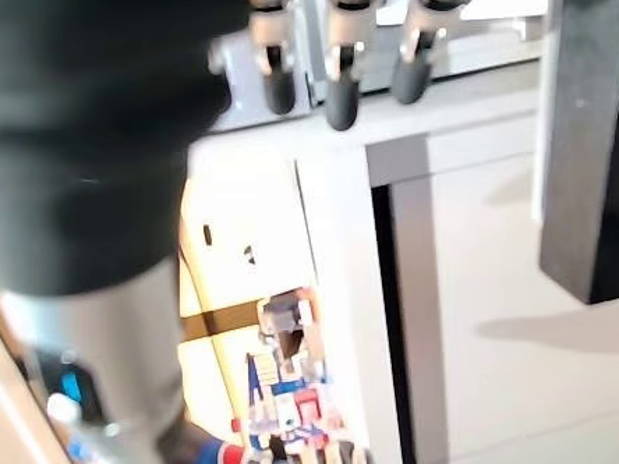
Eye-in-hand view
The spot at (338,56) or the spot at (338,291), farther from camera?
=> When the spot at (338,56) and the spot at (338,291) are compared by camera distance, the farther is the spot at (338,291).
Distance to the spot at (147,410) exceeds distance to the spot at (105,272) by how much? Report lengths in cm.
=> The distance from the camera to the spot at (147,410) minus the distance to the spot at (105,272) comes out to 3.5 centimetres.
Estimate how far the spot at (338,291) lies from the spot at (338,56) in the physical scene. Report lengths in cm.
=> Straight-line distance, the spot at (338,56) to the spot at (338,291): 35.3 centimetres.
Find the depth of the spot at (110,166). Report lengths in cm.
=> From where the picture was taken, the spot at (110,166) is about 5.7 centimetres away.
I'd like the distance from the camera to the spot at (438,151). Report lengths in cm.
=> From where the picture was taken, the spot at (438,151) is about 42.6 centimetres away.
